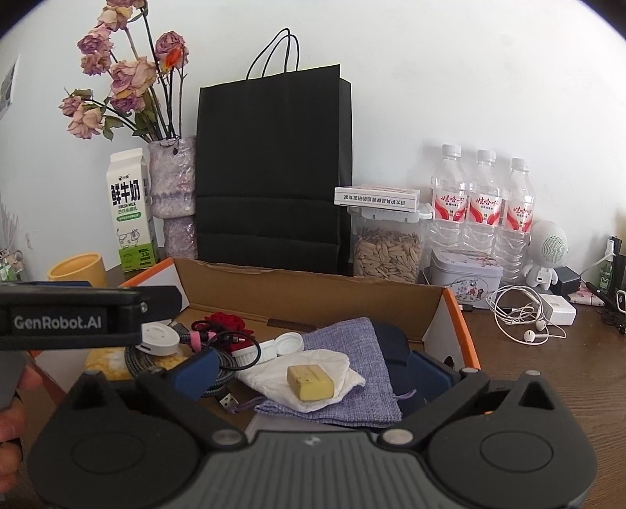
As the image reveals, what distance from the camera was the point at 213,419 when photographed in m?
0.061

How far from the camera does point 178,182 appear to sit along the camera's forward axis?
455mm

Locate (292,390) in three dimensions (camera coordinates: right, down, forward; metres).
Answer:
(-0.013, 0.066, 0.172)

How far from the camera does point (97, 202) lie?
2.223ft

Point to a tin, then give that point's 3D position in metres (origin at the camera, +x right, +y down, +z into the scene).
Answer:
[466, 276], at (0.210, -0.010, 0.364)

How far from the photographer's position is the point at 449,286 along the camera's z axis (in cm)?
37.0

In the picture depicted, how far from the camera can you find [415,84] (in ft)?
1.273

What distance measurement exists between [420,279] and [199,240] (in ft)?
1.244

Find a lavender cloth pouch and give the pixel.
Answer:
[352,344]

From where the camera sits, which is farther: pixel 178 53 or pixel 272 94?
pixel 272 94

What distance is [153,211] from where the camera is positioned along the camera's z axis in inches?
18.91

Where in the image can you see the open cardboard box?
[313,289]

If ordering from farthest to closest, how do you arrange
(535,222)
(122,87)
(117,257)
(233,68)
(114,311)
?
(117,257), (233,68), (535,222), (122,87), (114,311)

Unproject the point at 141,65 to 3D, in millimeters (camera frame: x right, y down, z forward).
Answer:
(-271, -343, 300)

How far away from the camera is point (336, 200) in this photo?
0.337 metres

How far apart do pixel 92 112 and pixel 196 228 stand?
1.037 ft

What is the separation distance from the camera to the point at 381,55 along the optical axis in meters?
0.380

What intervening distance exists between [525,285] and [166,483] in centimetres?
56.6

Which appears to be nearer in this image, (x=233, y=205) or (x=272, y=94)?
(x=272, y=94)

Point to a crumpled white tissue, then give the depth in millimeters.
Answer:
(270, 372), 203 millimeters

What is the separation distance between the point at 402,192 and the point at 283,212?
180 millimetres

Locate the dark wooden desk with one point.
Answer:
(548, 372)

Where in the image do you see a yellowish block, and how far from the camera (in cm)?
[311, 383], 16.2 cm
